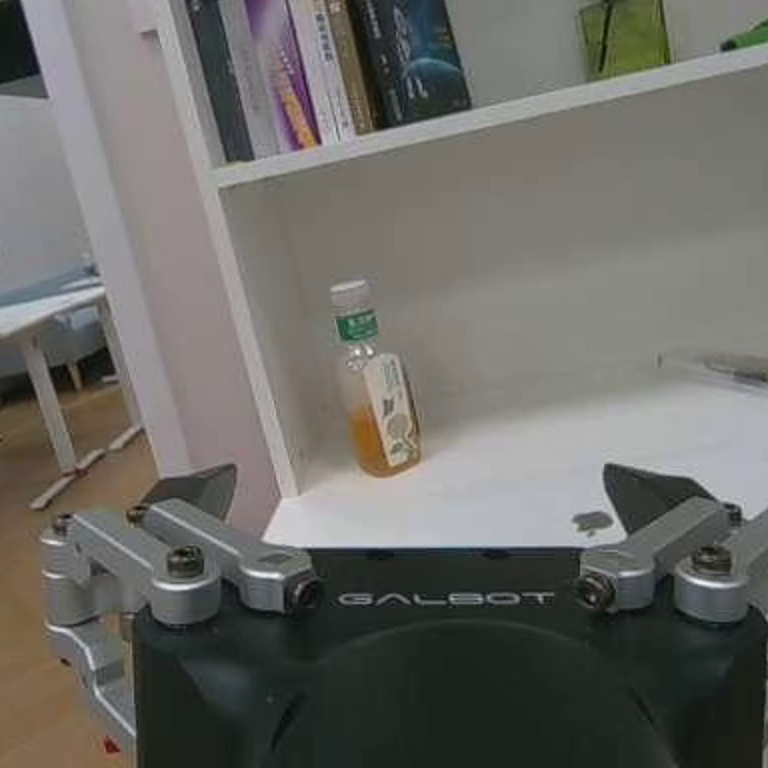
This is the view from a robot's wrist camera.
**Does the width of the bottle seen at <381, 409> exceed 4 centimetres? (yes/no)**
Yes

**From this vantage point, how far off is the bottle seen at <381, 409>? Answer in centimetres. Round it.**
79 centimetres

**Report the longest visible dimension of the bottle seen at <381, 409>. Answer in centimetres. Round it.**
20 centimetres

